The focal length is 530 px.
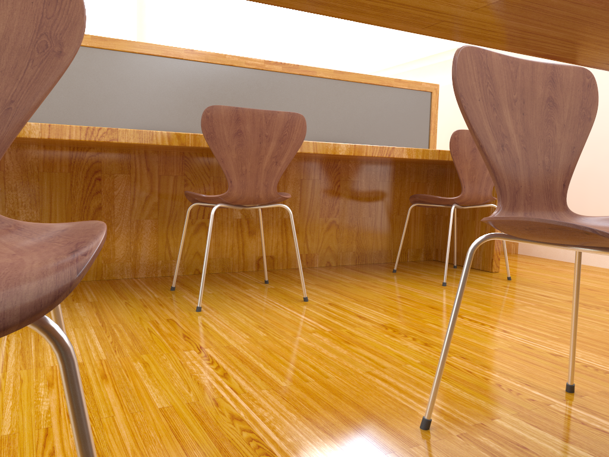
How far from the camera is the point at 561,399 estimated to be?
1.11 m

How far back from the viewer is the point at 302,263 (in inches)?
106

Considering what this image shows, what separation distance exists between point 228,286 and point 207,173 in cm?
56

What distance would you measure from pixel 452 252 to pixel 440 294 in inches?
34.6

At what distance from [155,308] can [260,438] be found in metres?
0.99

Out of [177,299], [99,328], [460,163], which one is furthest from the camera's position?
[460,163]

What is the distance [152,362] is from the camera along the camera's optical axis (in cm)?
127

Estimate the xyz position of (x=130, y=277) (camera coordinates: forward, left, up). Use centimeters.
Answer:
(230, 76, -21)

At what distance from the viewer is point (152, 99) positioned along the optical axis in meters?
2.32

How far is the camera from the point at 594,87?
107 centimetres

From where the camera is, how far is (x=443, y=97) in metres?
4.09

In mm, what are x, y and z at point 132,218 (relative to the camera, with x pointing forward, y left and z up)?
(2286, 744, 45)

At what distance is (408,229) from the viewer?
3001mm

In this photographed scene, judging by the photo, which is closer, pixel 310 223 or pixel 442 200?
pixel 442 200

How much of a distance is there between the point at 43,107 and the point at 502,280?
2.16m

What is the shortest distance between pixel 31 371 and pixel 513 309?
61.1 inches

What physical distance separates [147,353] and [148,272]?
1.05 m

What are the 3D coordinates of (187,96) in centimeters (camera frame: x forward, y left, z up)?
(239, 53, 60)

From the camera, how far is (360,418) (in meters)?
1.00

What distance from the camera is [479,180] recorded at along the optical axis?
239cm

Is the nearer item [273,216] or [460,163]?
[460,163]

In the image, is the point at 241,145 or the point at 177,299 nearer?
the point at 241,145

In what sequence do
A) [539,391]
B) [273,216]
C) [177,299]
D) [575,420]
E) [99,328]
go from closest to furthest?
[575,420] < [539,391] < [99,328] < [177,299] < [273,216]
